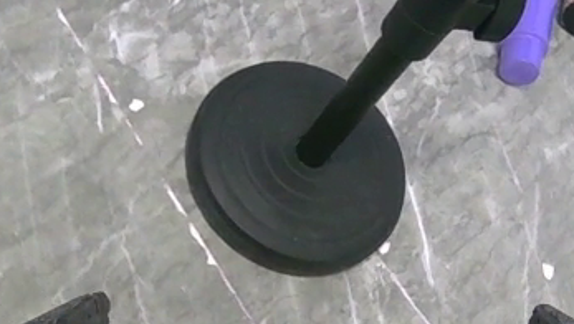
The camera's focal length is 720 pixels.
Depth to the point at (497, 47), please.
46.5 cm
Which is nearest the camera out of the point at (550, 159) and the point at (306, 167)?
the point at (306, 167)
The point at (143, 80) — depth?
36.3 cm
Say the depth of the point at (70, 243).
31.4 cm
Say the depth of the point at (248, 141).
34.9 cm
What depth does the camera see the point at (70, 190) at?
32.5 cm
